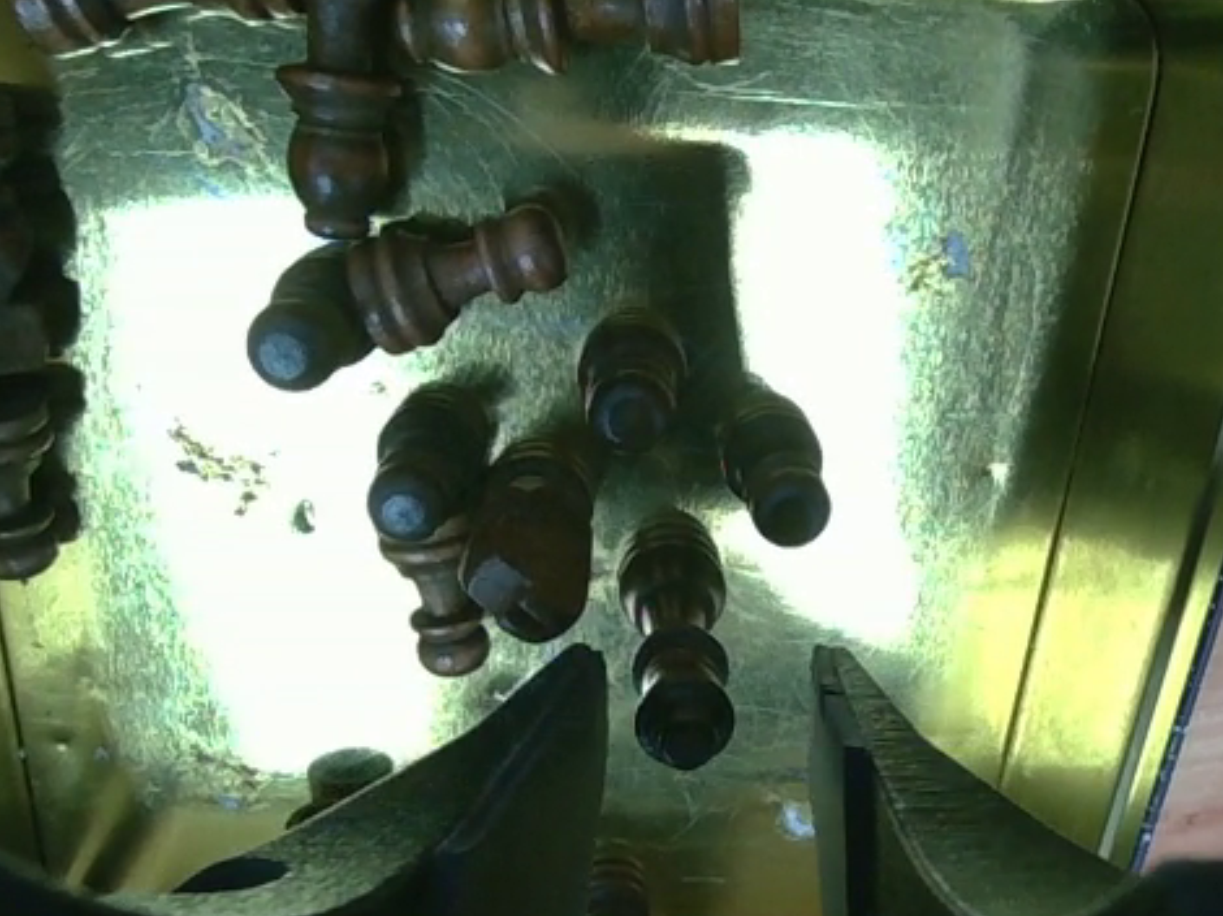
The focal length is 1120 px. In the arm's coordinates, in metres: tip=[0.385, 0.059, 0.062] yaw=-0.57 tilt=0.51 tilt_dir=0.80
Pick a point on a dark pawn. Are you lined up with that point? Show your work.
Dark pawn: at (672, 563)
Where the gripper would land: (705, 679)
Gap right in the picture ≈ -0.002 m
Gap up in the picture ≈ 0.006 m
Picture right, in the arm's axes = (cos(yaw), sin(yaw)) = (cos(-0.57), sin(-0.57)) = (0.842, -0.540)
Picture up, in the arm's axes = (-sin(yaw), cos(yaw)) = (0.540, 0.842)
Move = gap right × picture right + gap up × picture up = -0.002 × (0.842, -0.540) + 0.006 × (0.540, 0.842) = (0.002, 0.006) m
New position = tip + move = (0.385, 0.059) + (0.002, 0.006) = (0.387, 0.065) m
Length of the move = √(0.002² + 0.006²) = 0.006 m
Lined up (within 0.02 m)? 0.006 < 0.02, so yes
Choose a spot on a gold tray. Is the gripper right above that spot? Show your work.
Gold tray: at (984, 201)
Where the gripper would land: (705, 679)
Gap right in the picture ≈ 0.045 m
Gap up in the picture ≈ 0.057 m
Picture right, in the arm's axes = (cos(yaw), sin(yaw)) = (cos(-0.57), sin(-0.57)) = (0.842, -0.540)
Picture up, in the arm's axes = (-sin(yaw), cos(yaw)) = (0.540, 0.842)
Move = gap right × picture right + gap up × picture up = 0.045 × (0.842, -0.540) + 0.057 × (0.540, 0.842) = (0.069, 0.024) m
New position = tip + move = (0.385, 0.059) + (0.069, 0.024) = (0.454, 0.083) m
Length of the move = √(0.069² + 0.024²) = 0.073 m
Lined up (within 0.02 m)? 0.073 ≥ 0.02, so no
